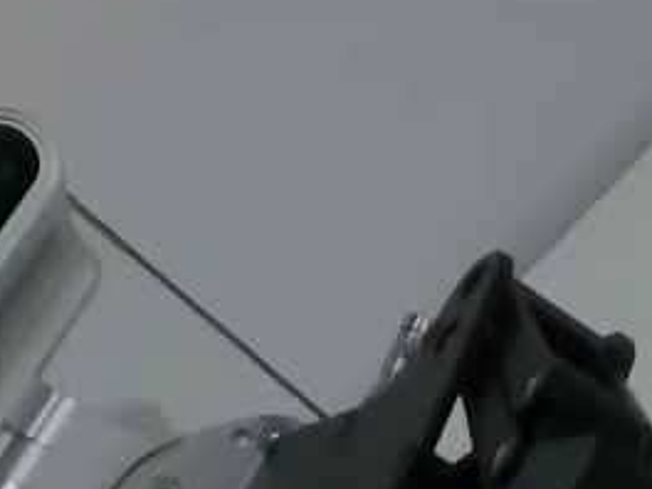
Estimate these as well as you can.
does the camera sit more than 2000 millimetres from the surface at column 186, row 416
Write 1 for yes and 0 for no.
0
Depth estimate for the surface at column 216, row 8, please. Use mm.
744 millimetres.
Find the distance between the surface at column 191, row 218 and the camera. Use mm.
766 millimetres.
